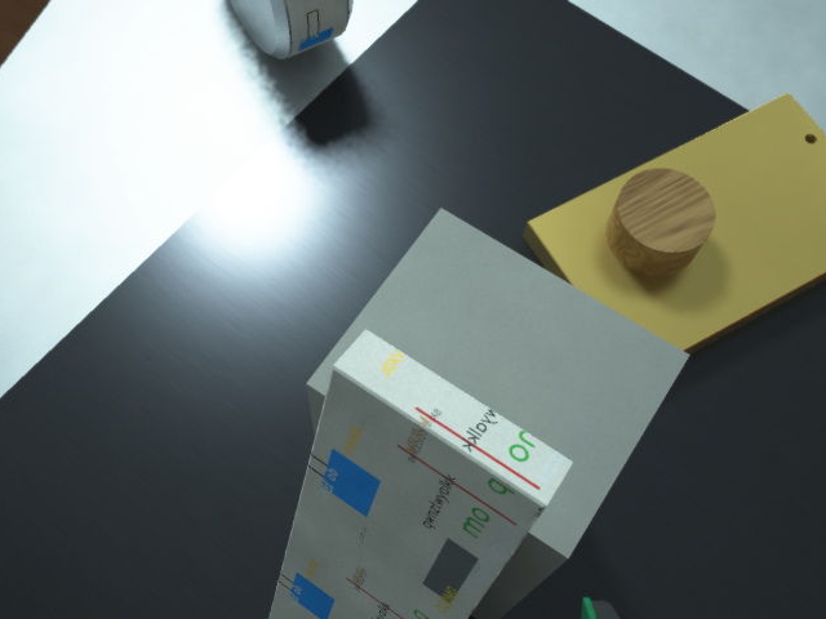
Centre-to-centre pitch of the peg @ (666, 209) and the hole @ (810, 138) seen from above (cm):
8 centimeters
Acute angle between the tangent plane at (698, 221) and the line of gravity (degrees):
90 deg
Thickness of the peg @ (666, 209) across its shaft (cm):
4 centimeters
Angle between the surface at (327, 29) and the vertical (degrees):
13 deg
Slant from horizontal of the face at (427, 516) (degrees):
73 deg
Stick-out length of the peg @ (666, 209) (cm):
2 centimeters
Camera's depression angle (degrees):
65 deg
